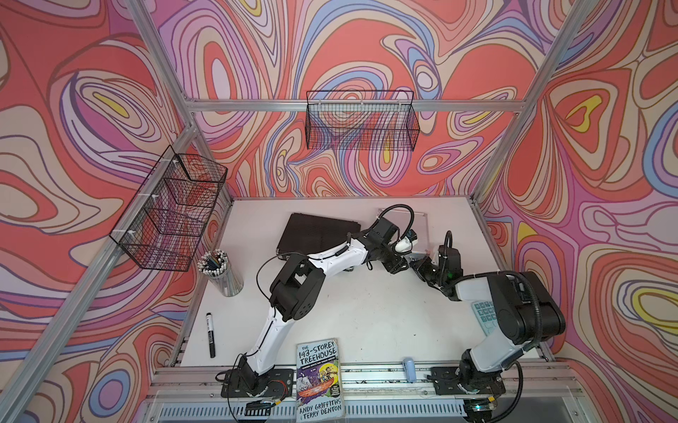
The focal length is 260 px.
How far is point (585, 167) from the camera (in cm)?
69.8
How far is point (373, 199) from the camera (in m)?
1.255
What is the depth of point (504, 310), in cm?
50.2
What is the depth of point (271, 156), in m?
1.089
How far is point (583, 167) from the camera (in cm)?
70.7
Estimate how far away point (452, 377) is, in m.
0.751
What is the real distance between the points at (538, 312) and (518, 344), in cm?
9.4
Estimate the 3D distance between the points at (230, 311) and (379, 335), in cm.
51.0
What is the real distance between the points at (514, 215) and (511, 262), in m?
0.187
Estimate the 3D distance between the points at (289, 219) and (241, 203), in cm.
31.9
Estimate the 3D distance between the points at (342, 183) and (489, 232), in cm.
69.7
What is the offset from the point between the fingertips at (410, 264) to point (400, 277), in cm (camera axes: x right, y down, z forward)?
-4.5, 4.8, -2.1
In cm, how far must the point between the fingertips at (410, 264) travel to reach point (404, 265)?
16.6
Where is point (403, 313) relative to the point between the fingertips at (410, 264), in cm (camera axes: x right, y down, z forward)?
-5.1, 15.3, -10.1
